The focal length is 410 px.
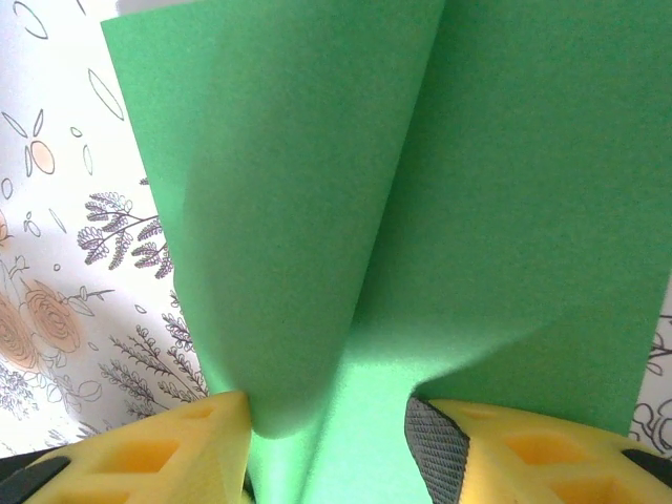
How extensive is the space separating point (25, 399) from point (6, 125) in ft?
0.455

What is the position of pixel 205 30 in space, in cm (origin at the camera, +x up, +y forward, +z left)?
(3.9, 7.2, 2.4)

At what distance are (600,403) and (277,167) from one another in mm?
70

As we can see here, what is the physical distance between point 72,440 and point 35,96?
0.509 ft

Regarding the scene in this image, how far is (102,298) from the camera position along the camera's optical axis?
0.410ft

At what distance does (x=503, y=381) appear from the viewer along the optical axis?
0.076 metres

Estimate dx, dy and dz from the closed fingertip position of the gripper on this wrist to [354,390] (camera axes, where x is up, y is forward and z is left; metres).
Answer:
(0.004, 0.000, -0.002)

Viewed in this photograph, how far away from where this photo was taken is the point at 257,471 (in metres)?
0.109

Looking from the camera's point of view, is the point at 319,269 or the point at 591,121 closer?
the point at 591,121

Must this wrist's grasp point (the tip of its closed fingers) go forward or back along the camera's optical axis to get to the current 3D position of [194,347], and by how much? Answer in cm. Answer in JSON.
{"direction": "forward", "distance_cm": 1.9}

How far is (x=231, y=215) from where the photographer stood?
8.0 cm

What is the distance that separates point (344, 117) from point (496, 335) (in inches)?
1.82

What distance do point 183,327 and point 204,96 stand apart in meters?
0.064

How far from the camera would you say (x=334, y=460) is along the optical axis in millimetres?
106

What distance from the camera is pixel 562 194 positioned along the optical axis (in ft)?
0.199

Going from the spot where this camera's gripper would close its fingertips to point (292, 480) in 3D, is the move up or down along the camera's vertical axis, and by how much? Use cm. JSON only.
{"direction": "down", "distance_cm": 2.6}

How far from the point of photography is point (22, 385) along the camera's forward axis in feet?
0.597

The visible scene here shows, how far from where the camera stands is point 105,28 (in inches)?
3.28

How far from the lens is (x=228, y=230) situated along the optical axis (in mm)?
82

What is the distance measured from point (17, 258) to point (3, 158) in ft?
0.125

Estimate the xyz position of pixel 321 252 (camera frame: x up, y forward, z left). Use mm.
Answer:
(0, 74, 3)

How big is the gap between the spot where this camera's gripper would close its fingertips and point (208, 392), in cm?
4.9

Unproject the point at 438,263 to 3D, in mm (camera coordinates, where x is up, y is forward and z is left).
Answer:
(-2, 72, -17)
